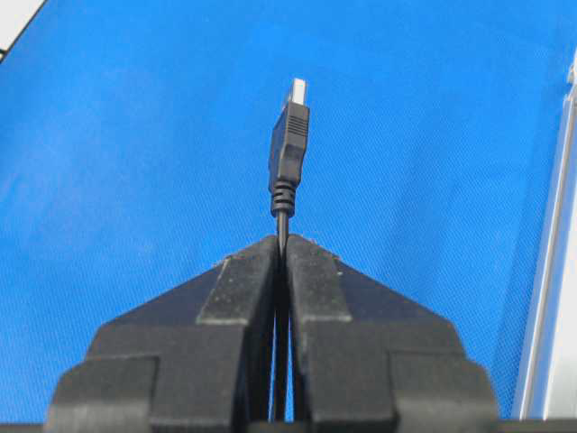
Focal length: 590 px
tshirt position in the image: Not visible.
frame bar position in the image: (551, 298)
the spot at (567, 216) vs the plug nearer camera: The plug.
